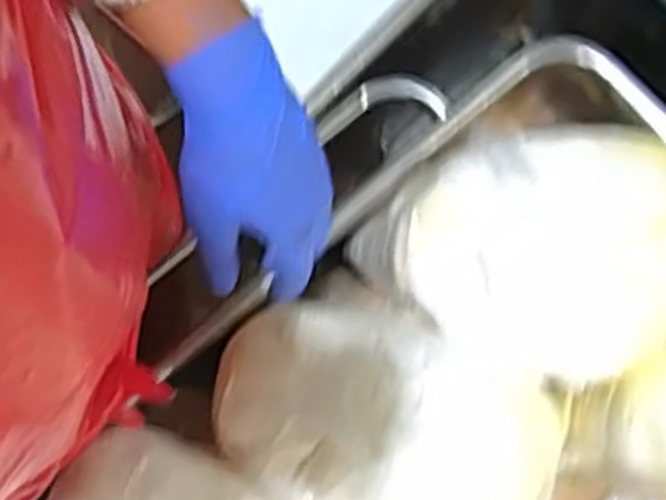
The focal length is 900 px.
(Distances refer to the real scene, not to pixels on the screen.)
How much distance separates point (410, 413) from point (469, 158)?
7.83 inches

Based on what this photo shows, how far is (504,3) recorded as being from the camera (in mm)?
1147

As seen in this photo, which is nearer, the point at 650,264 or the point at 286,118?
the point at 286,118

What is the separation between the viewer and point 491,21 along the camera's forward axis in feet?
3.839

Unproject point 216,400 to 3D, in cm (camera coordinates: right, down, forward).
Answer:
(-9.2, 11.7, 68.6)

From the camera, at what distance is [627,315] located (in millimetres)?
701

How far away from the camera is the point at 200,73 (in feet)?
1.439

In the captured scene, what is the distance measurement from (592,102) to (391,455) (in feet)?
1.330

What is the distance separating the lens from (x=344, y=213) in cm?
76.9

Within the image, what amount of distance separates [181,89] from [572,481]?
424mm

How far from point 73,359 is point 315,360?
0.968ft

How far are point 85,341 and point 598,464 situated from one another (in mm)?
441

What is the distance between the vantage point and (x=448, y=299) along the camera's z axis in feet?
2.238

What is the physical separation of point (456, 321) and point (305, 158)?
245 millimetres

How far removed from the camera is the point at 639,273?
0.703 m

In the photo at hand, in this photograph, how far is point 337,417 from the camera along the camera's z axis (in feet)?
2.038

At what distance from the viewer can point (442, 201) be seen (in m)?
0.686

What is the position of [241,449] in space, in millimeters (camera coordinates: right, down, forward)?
(-68, 146, 643)

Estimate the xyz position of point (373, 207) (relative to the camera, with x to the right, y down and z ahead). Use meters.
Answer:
(0.031, -0.034, 0.768)
